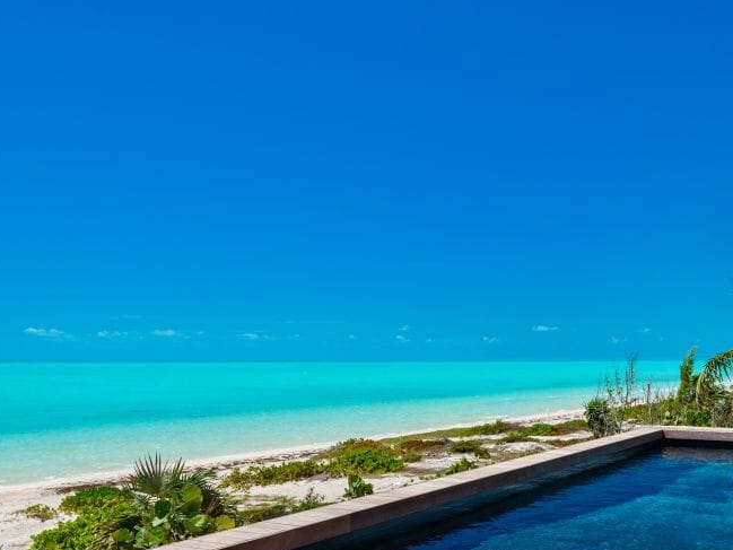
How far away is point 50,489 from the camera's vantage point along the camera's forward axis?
12910 mm

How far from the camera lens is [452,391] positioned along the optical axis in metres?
45.4

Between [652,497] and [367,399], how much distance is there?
34.2 m

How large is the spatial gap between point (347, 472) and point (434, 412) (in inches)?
771

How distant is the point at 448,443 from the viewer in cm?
1424

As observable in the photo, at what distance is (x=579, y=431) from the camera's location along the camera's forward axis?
1462 centimetres

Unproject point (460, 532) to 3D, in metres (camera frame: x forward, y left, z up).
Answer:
(5.15, -0.67, -1.86)

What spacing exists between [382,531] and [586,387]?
45.5m

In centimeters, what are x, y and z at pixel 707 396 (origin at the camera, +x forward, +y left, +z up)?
(1035, -514, -182)

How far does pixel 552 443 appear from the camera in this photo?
40.5 ft

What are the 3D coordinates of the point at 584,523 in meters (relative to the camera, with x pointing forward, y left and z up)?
(5.25, -1.64, -1.88)

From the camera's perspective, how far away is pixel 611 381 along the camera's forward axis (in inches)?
447

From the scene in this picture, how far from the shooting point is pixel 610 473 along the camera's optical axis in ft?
23.2

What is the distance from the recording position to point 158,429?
2522 cm

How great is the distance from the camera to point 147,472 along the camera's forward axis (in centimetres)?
600

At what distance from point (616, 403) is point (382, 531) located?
7304 millimetres

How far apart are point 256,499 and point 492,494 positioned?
369 centimetres
